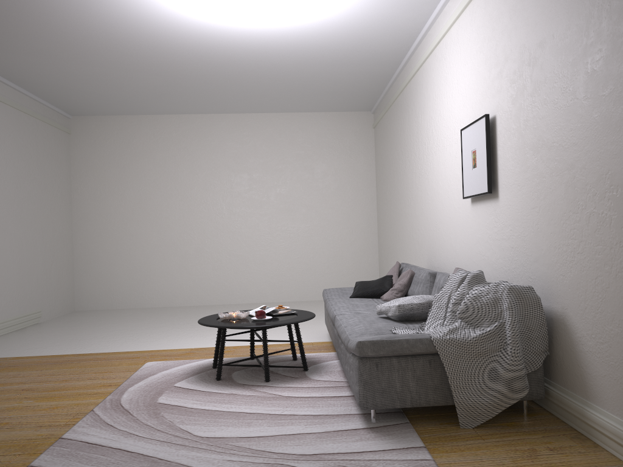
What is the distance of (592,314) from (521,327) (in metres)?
0.43

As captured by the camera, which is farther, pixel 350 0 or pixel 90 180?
pixel 90 180

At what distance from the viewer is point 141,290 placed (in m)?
8.96

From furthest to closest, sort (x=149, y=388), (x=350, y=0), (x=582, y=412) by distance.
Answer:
(x=350, y=0), (x=149, y=388), (x=582, y=412)

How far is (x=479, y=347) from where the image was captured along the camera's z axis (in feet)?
9.76

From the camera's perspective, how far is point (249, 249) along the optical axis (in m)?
9.11

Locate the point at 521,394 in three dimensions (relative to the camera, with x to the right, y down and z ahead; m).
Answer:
(1.02, 0.87, 2.91)

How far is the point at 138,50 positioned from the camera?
5950 mm

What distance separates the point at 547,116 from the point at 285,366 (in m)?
2.67

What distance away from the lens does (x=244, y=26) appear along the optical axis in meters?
5.39

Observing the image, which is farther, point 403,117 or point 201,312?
point 201,312

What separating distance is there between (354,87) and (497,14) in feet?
13.4

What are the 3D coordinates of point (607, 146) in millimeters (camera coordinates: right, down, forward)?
(1289, -413, 2532)

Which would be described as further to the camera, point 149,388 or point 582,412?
point 149,388

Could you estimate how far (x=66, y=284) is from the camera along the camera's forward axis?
8.57 m

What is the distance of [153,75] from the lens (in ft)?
22.5

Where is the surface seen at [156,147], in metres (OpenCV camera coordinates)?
(-2.95, -1.45, 9.00)

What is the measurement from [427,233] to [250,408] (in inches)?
125

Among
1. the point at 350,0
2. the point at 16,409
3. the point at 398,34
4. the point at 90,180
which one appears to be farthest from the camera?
the point at 90,180

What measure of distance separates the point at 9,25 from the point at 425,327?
4.83m

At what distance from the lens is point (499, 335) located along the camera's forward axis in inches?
118

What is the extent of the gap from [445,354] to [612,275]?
0.94 metres

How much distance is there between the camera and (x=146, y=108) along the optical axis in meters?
8.56
